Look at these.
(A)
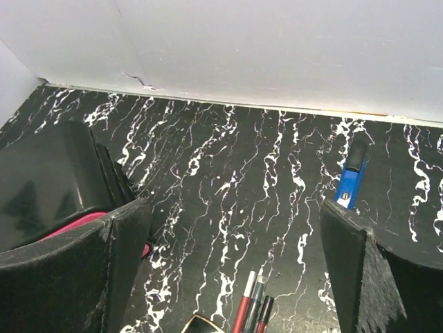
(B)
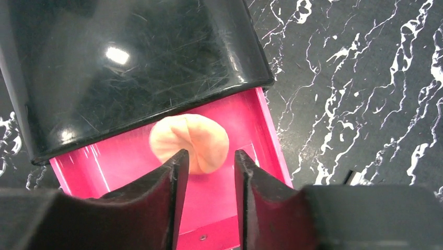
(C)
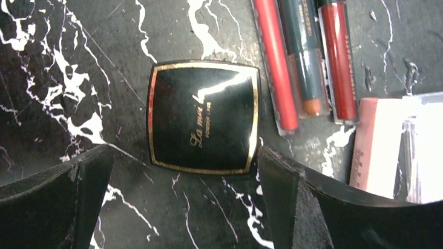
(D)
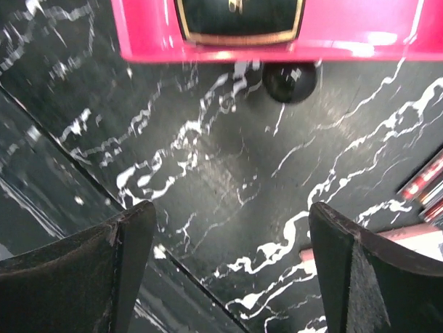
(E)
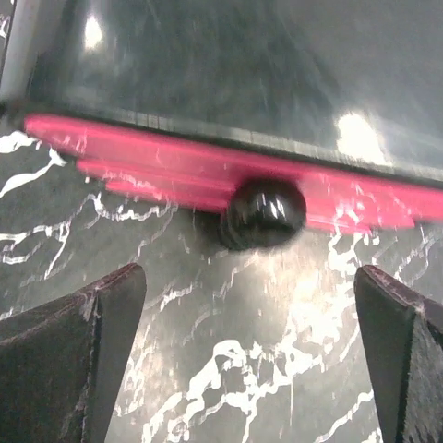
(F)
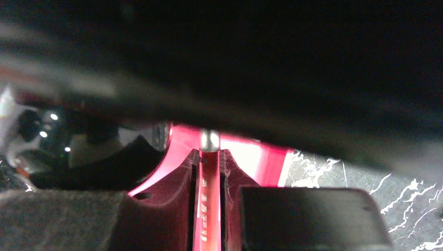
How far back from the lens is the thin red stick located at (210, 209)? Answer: 14.0 cm
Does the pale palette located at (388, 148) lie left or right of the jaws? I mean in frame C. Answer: right
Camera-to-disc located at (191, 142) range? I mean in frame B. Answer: 17.5 cm
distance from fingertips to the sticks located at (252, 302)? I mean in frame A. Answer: 35.7 cm
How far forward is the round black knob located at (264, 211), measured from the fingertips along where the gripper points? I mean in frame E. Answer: 1.5 cm
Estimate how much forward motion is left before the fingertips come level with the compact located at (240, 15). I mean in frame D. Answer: 8.1 cm
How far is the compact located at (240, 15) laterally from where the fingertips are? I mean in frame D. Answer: right 0.5 cm
